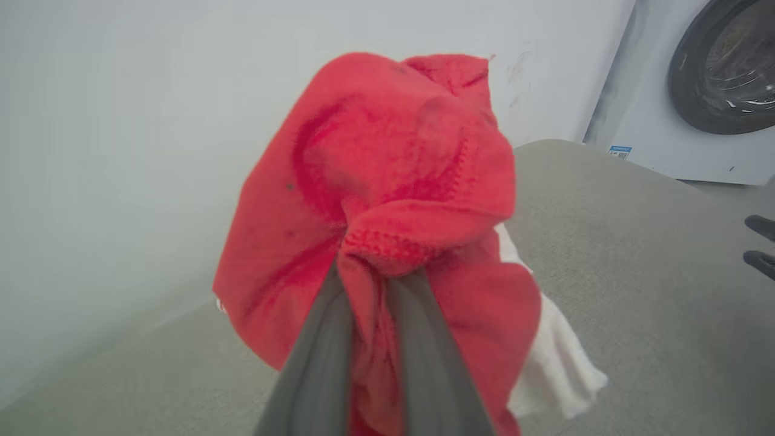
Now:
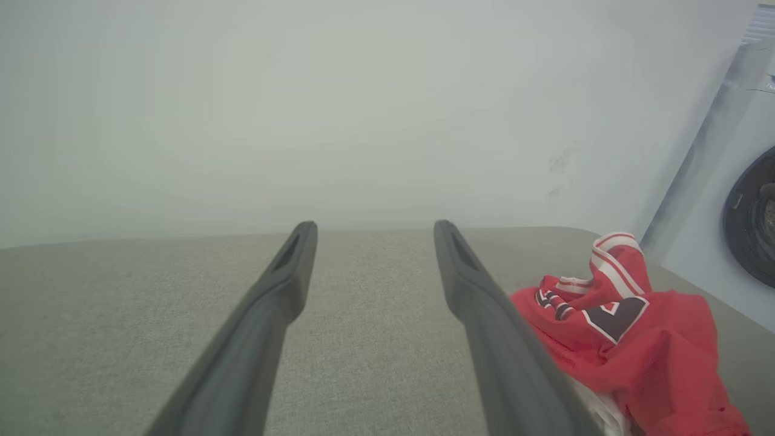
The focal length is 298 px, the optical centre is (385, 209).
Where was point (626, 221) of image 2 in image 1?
[581, 107]
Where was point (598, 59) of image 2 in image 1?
out of view
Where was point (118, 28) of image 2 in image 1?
out of view
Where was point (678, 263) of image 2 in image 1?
[628, 133]
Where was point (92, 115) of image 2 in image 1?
out of view
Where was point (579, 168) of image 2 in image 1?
[536, 70]
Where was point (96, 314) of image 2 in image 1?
out of view
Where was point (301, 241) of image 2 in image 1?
moved
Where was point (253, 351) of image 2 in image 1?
on the gripper
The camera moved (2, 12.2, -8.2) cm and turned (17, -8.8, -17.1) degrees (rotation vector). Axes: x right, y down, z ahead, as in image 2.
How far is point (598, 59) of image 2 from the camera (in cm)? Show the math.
Match in image 1: out of view, so can't triangulate
Estimated depth ≈ 69.6 cm
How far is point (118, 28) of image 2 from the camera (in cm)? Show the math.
Match in image 1: out of view, so can't triangulate
Estimated depth ≈ 43.2 cm
